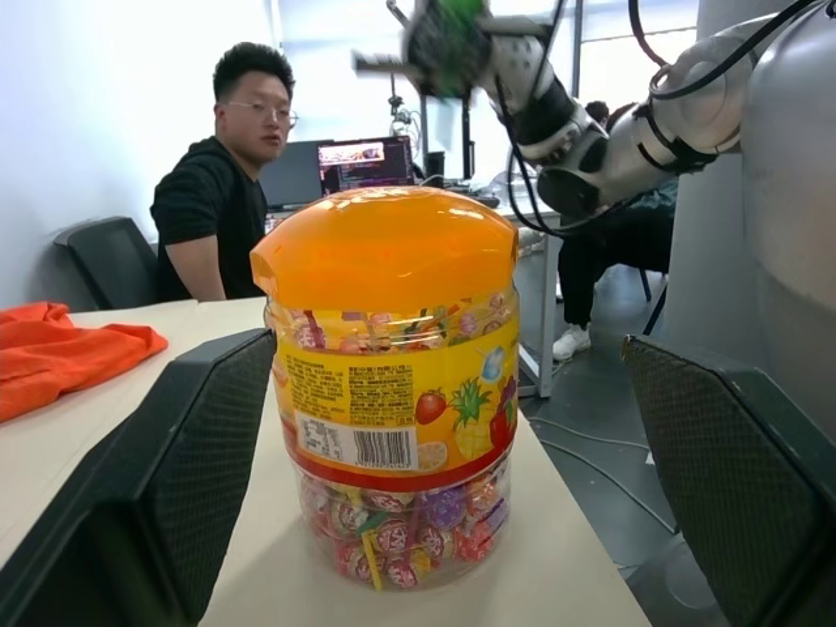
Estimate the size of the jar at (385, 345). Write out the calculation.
Real size ≈ 20.4 cm
Endpoints: (382, 189), (390, 588)
Size in the image = √((390 - 382)² + (588 - 189)²) = 399 px
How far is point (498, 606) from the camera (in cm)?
26.6
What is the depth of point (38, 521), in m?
0.056
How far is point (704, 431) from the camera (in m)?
0.076
